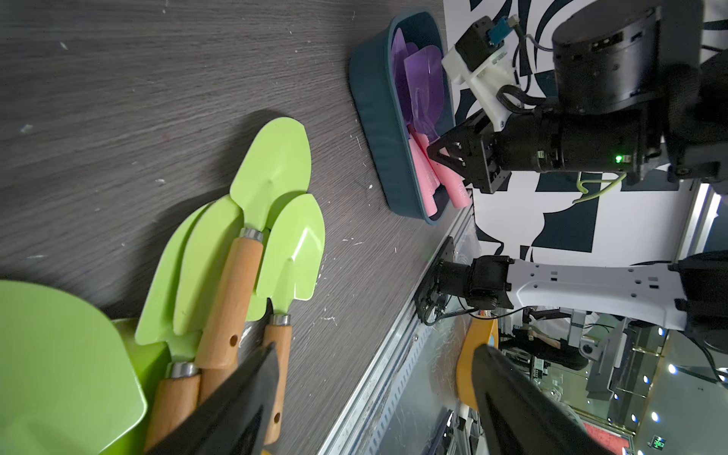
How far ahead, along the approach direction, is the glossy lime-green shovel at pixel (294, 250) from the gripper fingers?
137 mm
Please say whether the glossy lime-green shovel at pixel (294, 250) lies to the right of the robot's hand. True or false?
false
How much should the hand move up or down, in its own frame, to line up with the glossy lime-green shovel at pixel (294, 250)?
down by 43 mm
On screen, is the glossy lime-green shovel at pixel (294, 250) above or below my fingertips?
above
